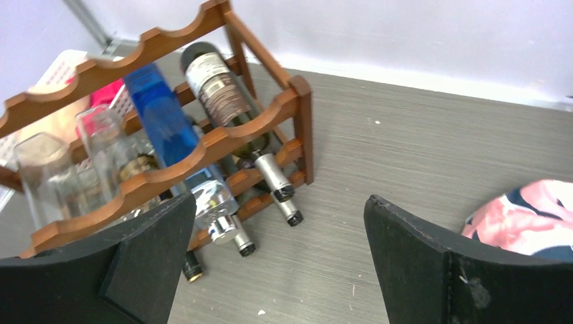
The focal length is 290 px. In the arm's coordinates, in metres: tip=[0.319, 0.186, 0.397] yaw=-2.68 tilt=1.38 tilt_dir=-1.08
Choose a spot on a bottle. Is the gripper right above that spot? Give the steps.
Bottle: at (223, 96)
Spot straight below the gripper: (305, 287)
Gap right in the image ~ -0.101 m
Gap up in the image ~ 0.235 m
Image right, in the arm's axes = (cos(yaw), sin(yaw)) = (cos(-2.68), sin(-2.68)) = (-0.895, -0.445)
Image up, in the arm's axes = (-sin(yaw), cos(yaw)) = (0.445, -0.895)
Move = gap right * image right + gap up * image up = -0.101 * (-0.895, -0.445) + 0.235 * (0.445, -0.895) = (0.195, -0.165) m
Goal = tip + move = (0.319, 0.186) + (0.195, -0.165) = (0.514, 0.021) m
Distance to move = sqrt(0.195**2 + (-0.165)**2) = 0.255 m
Lined up (within 0.02 m)? 0.255 >= 0.02, so no
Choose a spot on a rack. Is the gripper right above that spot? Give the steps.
Rack: at (28, 107)
Spot straight below the gripper: (305, 287)
Gap right in the image ~ -0.345 m
Gap up in the image ~ 0.193 m
Image right, in the arm's axes = (cos(yaw), sin(yaw)) = (cos(-2.68), sin(-2.68)) = (-0.895, -0.445)
Image up, in the arm's axes = (-sin(yaw), cos(yaw)) = (0.445, -0.895)
Move = gap right * image right + gap up * image up = -0.345 * (-0.895, -0.445) + 0.193 * (0.445, -0.895) = (0.395, -0.019) m
Goal = tip + move = (0.319, 0.186) + (0.395, -0.019) = (0.714, 0.167) m
Distance to move = sqrt(0.395**2 + (-0.019)**2) = 0.395 m
Lined up (within 0.02 m)? 0.395 >= 0.02, so no
